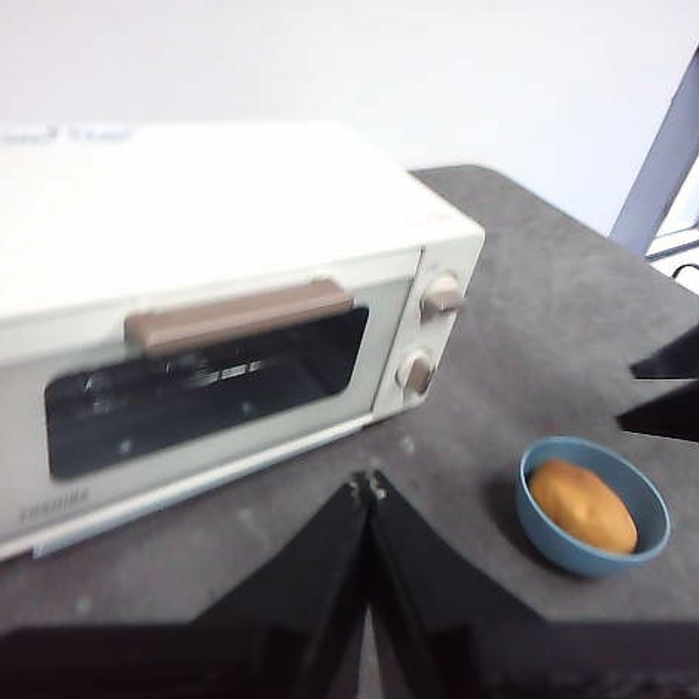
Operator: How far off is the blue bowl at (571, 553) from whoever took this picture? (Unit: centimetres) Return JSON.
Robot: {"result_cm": 50.9}
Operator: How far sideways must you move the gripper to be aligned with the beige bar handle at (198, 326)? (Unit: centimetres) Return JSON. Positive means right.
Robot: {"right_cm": -9.2}
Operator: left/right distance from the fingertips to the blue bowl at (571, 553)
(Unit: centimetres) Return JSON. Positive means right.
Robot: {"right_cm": 15.3}
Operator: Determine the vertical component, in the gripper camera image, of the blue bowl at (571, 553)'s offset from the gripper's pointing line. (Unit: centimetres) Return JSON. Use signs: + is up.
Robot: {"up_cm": -24.5}
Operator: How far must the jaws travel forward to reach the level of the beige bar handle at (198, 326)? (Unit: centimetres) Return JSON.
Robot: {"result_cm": 24.4}
